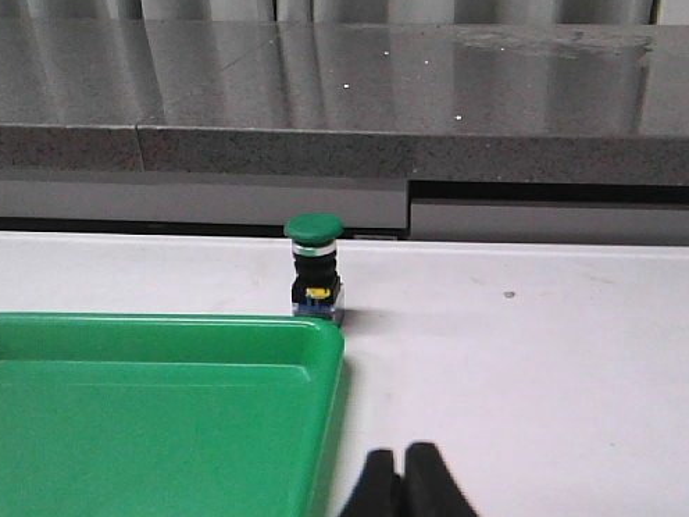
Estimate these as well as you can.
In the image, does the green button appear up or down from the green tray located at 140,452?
up

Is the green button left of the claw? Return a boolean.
True

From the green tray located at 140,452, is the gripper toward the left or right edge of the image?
right

